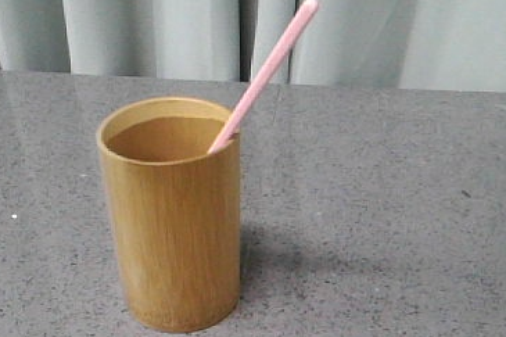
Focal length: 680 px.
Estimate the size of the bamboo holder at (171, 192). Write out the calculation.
Actual size: about 14.7 cm
Edge pixels: (160, 97), (199, 328)
Size in pixels = sqrt((199 - 160)^2 + (328 - 97)^2) = 234 px
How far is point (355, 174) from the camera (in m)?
0.58
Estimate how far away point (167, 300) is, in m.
0.42
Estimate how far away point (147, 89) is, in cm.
72.3
